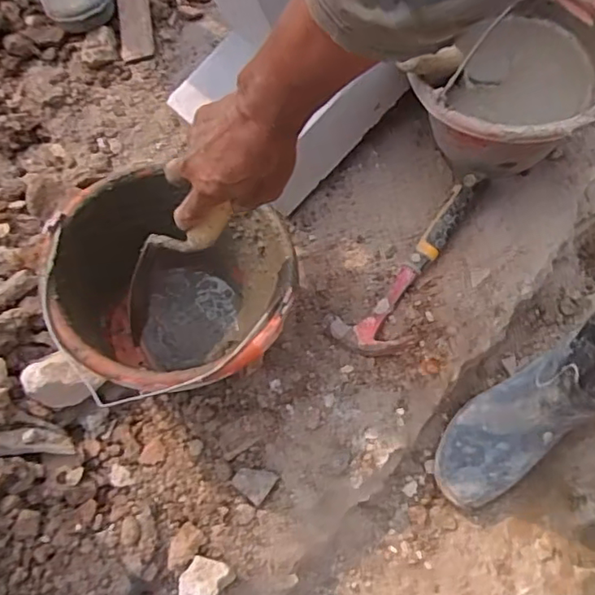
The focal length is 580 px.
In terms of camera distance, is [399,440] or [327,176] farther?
[327,176]

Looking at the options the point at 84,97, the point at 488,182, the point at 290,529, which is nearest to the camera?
the point at 290,529

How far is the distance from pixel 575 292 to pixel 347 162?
0.35 m

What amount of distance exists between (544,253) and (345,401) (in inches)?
12.21

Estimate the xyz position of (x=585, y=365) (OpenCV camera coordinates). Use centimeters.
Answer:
(28.1, 6.6, 56.8)

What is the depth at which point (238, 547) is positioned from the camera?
1.961 feet

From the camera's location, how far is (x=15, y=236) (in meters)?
0.72

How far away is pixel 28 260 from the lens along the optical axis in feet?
2.23

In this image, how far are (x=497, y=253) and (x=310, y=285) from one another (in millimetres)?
234

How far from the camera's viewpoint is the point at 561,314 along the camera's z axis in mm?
773

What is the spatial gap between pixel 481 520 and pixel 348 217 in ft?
1.32

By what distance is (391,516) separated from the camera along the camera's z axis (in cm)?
68.0

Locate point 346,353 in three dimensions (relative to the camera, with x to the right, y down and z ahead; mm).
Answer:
(57, 64, 669)

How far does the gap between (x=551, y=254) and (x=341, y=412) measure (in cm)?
32.6

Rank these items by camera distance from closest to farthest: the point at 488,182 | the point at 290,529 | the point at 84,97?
the point at 290,529
the point at 488,182
the point at 84,97

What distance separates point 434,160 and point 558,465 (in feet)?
1.35

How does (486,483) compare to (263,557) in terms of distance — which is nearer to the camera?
(263,557)

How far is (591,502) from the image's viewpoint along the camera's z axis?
691 millimetres

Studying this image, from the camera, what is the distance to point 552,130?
605 mm

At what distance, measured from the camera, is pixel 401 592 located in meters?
0.67

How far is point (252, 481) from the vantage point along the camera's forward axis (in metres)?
0.61

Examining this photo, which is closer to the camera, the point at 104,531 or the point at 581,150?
the point at 104,531

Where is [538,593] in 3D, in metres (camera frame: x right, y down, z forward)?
(0.281, 0.346, 0.679)
